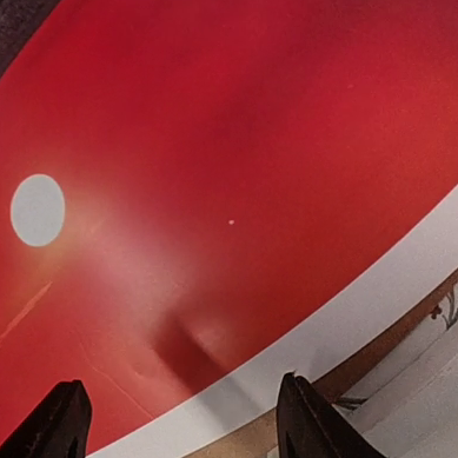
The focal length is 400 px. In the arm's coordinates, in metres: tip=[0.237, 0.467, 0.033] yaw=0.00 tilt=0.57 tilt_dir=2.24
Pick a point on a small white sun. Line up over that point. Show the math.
Small white sun: pixel (38, 205)
Where the gripper would land: (206, 368)
Gap right in the image ≈ -0.059 m
Gap up in the image ≈ 0.050 m
Image right, in the arm's axes = (cos(yaw), sin(yaw)) = (cos(0.00), sin(0.00)) = (1.000, 0.000)
Image up, in the arm's axes = (-sin(yaw), cos(yaw)) = (0.000, 1.000)
Move = gap right × image right + gap up × image up = -0.059 × (1.000, 0.000) + 0.050 × (0.000, 1.000) = (-0.059, 0.050) m
New position = tip + move = (0.237, 0.467) + (-0.059, 0.050) = (0.178, 0.517) m
Distance to move = √((-0.059)² + 0.050²) = 0.077 m
Lined up before moving (within 0.02 m)? 0.077 ≥ 0.02, so no
